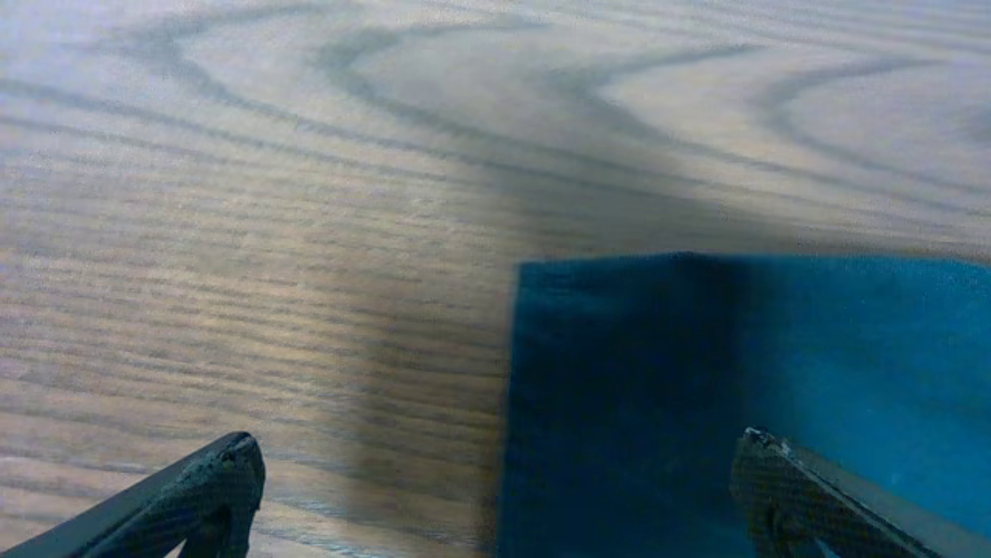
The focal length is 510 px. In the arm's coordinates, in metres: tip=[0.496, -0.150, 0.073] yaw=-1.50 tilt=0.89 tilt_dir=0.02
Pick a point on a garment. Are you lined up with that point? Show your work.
Garment: pixel (683, 347)
Where the gripper would land, going straight down: (479, 479)
Error right in the image: about 0.073 m
Error up in the image: about 0.046 m
Image right, in the arm's axes = (cos(yaw), sin(yaw)) = (cos(-1.50), sin(-1.50)) = (0.071, -0.997)
Image up, in the arm's axes = (-sin(yaw), cos(yaw)) = (0.997, 0.071)
Move = error right * image right + error up * image up = 0.073 * (0.071, -0.997) + 0.046 * (0.997, 0.071) = (0.051, -0.070) m
Target = tip + move = (0.496, -0.150) + (0.051, -0.070) = (0.547, -0.220) m
Length of the move = sqrt(0.051^2 + (-0.070)^2) = 0.087 m
Lined up (within 0.02 m)? 0.087 >= 0.02, so no
